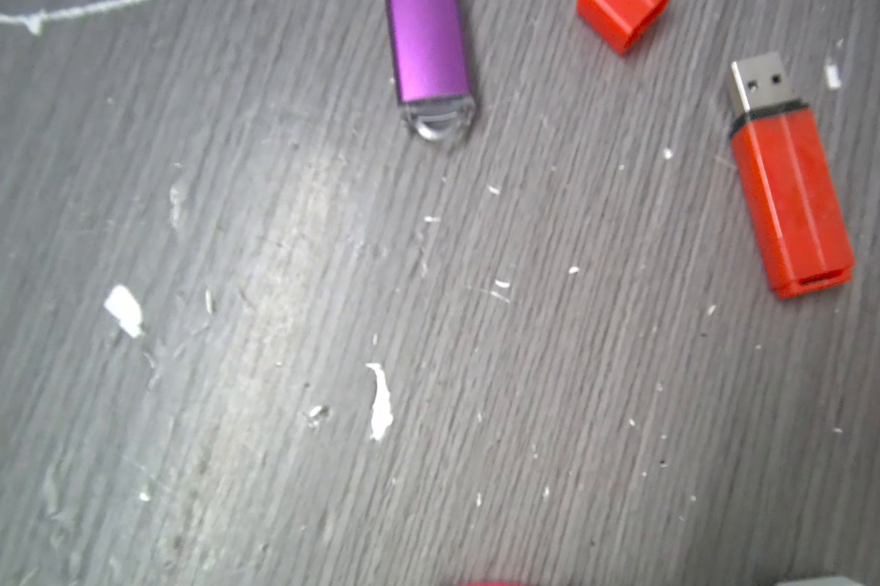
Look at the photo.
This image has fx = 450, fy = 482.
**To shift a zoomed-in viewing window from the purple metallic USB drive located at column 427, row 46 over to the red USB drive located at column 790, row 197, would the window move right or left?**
right

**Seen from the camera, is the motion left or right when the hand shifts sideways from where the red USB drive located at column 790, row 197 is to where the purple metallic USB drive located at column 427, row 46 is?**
left

